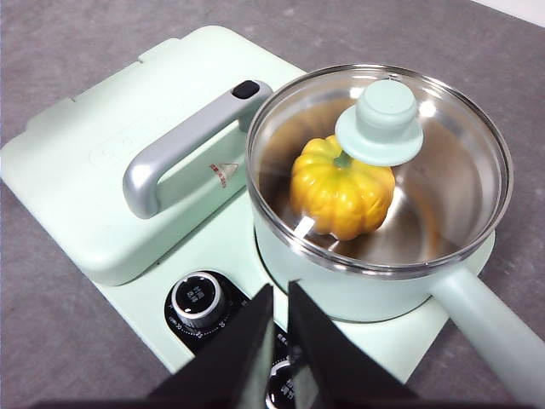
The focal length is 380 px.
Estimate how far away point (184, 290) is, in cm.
25.9
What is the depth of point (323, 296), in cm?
24.1
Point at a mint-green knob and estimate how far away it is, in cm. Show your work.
Location: (379, 131)
Edge pixels: (357, 101), (415, 155)
Apparent size = sqrt((415 - 357)**2 + (155 - 101)**2) = 79 px
Real size ~ 4.4 cm
Distance from the camera = focal length * real size / apparent size = 380 * 4.4 / 79 = 21.2 cm
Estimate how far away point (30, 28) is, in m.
0.565
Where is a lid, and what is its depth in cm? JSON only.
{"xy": [453, 187], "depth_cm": 25.9}
